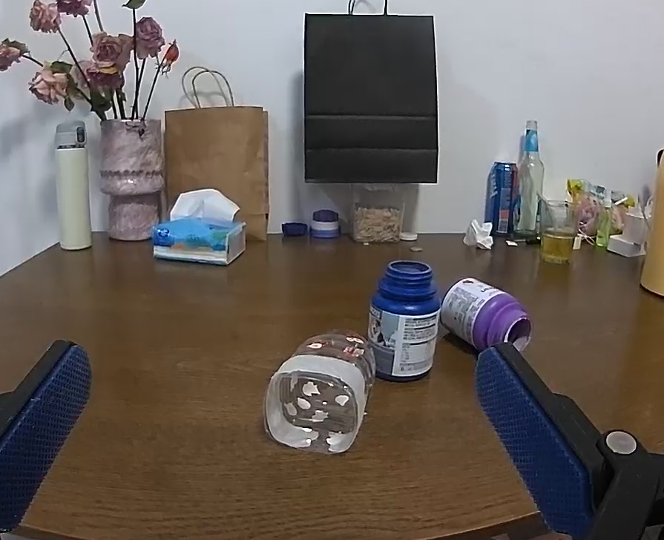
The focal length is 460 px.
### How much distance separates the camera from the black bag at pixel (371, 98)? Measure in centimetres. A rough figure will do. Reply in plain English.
79 cm.

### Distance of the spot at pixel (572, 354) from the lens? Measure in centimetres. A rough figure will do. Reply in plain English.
It's roughly 43 cm from the lens.

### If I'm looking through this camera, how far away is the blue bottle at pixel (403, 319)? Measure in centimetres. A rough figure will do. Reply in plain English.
38 cm.

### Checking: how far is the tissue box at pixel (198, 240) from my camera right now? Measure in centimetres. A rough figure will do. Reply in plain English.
It's roughly 70 cm from the lens.

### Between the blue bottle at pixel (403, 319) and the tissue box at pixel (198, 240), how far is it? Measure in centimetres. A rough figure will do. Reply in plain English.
About 43 cm, straight-line.

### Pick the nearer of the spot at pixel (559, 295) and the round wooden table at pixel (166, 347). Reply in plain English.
The round wooden table at pixel (166, 347).

